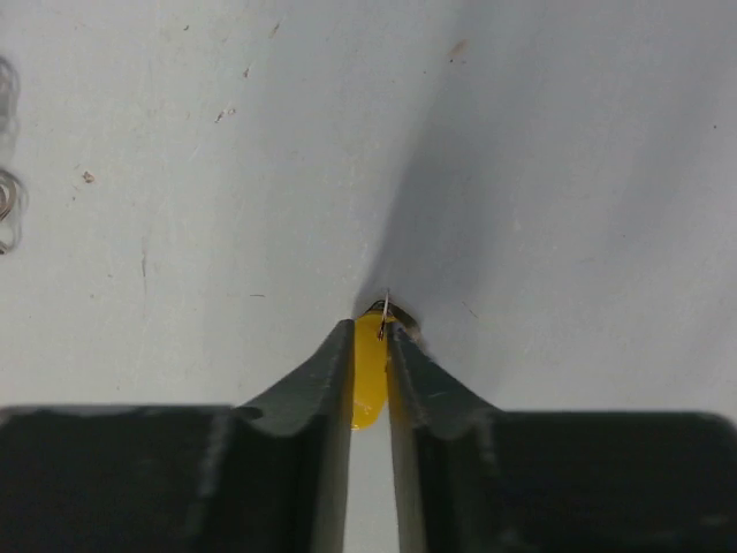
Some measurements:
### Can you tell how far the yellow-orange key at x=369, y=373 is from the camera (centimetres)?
15.1

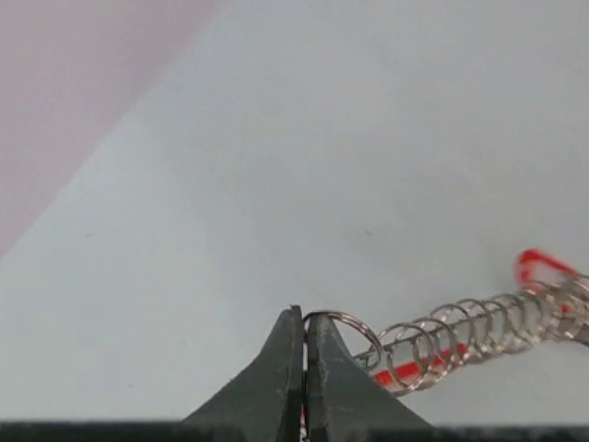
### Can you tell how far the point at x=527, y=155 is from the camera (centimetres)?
34.6

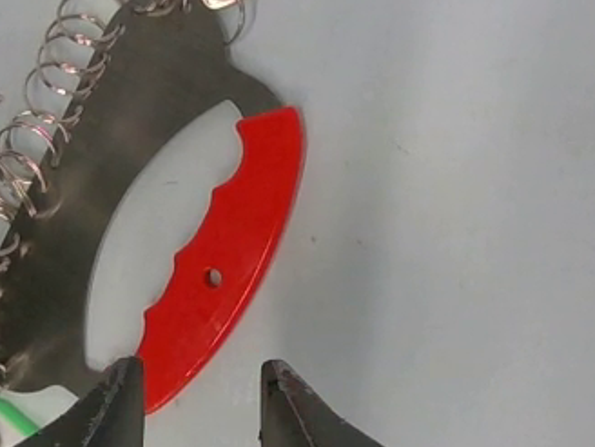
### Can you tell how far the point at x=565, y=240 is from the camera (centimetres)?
22.0

